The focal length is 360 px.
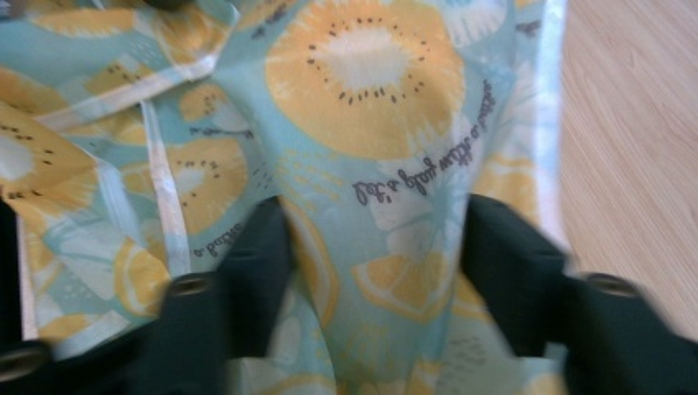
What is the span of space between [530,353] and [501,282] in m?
0.015

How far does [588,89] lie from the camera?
260mm

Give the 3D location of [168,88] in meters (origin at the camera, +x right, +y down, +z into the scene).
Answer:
(-0.095, -0.058, 0.189)

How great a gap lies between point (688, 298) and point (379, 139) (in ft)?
0.741

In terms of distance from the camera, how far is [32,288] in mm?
138

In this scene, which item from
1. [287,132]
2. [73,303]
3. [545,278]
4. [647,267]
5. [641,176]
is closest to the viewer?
[545,278]

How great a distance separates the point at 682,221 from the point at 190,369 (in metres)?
0.288

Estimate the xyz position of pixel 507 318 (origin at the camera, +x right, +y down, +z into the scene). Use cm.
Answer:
(3.5, 2.6, 7.7)

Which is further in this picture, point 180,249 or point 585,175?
point 585,175

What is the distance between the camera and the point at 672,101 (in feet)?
0.888

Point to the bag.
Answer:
(362, 74)

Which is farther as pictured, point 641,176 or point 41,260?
point 641,176

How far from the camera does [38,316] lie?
0.429 feet

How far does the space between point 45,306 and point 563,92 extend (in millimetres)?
316

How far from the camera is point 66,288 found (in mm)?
140

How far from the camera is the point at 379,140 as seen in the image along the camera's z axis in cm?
8.7

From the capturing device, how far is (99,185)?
16.7 centimetres

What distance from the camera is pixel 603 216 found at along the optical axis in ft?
0.701
